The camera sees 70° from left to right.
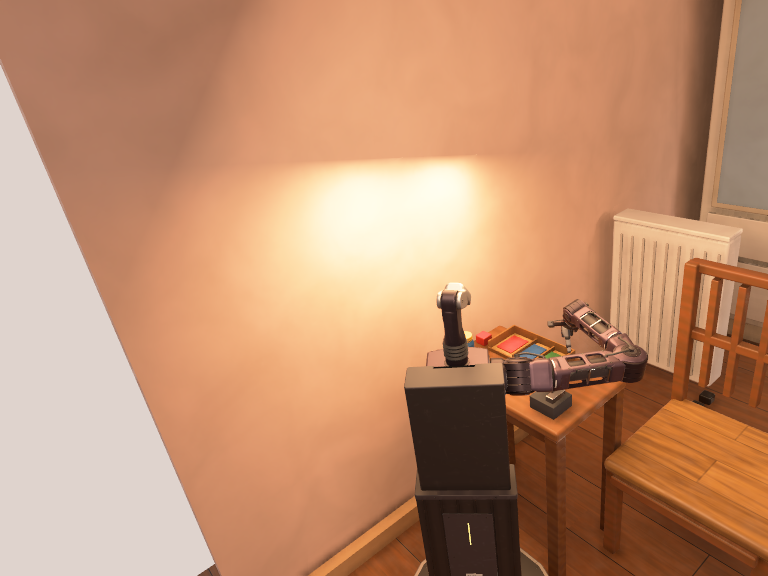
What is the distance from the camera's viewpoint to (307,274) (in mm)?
1858

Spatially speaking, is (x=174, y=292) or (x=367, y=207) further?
(x=367, y=207)

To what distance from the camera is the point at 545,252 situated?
264.5 cm

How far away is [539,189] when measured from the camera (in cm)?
248.5

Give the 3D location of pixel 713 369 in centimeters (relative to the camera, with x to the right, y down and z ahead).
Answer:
(160.9, 39.8, 268.8)

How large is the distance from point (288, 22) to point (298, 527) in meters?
1.795

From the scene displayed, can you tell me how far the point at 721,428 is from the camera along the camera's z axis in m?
2.071

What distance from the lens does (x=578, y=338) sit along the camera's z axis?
120.16 inches

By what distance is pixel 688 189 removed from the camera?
335.8 cm

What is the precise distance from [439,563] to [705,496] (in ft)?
3.104

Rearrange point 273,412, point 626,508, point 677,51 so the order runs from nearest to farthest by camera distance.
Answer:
point 273,412 → point 626,508 → point 677,51

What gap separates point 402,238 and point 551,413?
81.2cm

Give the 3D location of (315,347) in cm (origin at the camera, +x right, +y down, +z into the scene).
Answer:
(-24.4, 21.2, 196.3)

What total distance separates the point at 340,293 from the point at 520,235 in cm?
97.1

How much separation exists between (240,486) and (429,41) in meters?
1.682

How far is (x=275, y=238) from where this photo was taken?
1.748 metres

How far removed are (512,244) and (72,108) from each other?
1.774m

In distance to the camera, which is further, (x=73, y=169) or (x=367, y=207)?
(x=367, y=207)

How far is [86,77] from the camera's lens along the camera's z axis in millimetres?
1323

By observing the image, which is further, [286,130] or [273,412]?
[273,412]

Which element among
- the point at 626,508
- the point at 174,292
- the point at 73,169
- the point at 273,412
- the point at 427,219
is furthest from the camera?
the point at 626,508

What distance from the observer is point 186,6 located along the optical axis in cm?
141.2

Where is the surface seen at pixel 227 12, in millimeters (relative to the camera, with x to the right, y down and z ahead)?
(-420, -739, 1476)
